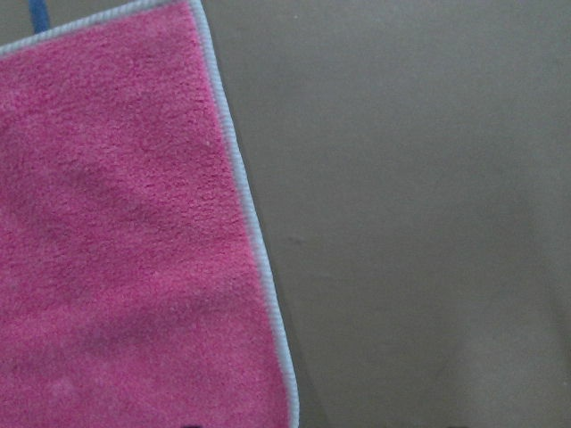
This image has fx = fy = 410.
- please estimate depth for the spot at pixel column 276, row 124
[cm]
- Estimated at 19.7cm.
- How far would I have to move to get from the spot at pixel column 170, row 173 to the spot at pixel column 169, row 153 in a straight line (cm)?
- Looks like 1.0cm.
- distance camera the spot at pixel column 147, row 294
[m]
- I'd say 0.200m.
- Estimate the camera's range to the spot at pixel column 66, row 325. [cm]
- Its depth is about 20.7cm.
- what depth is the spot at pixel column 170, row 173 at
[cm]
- Close to 20.1cm.
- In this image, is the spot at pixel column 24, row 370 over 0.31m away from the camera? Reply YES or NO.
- NO
